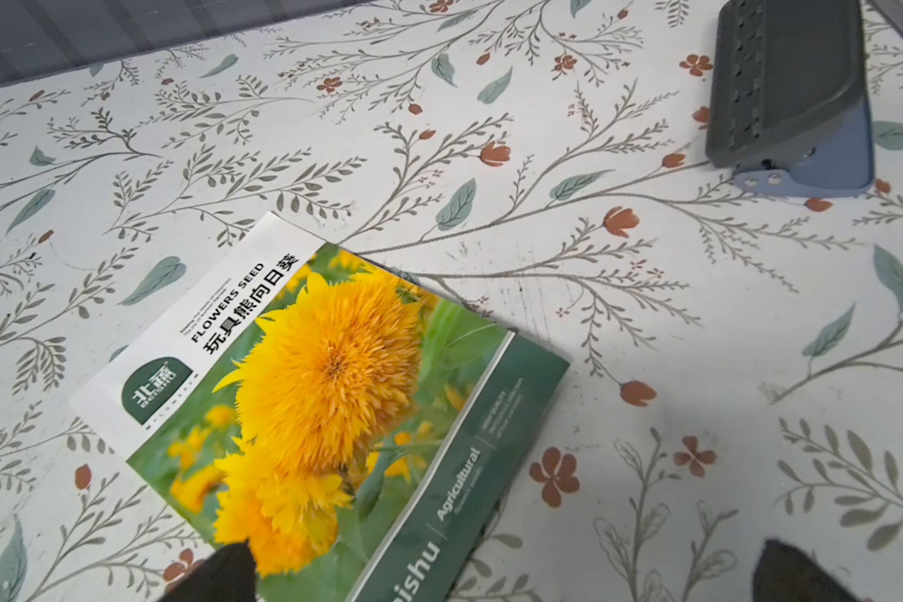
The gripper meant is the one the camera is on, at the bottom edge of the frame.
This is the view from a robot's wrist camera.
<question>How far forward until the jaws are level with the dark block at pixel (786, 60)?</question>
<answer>Along the gripper's pointing direction, the dark block at pixel (786, 60) lies ahead of the fingertips by 0.176 metres.</answer>
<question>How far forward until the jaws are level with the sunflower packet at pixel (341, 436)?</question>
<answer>Along the gripper's pointing direction, the sunflower packet at pixel (341, 436) lies ahead of the fingertips by 0.084 metres.</answer>
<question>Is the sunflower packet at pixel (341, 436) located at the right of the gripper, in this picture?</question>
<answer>No</answer>
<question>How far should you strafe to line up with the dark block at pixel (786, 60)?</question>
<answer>Measured left/right from the fingertips, the dark block at pixel (786, 60) sits 0.116 metres to the right.</answer>
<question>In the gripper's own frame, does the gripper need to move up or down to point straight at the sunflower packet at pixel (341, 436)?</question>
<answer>For pointing at the sunflower packet at pixel (341, 436), the required vertical shift in the gripper frame is down.</answer>
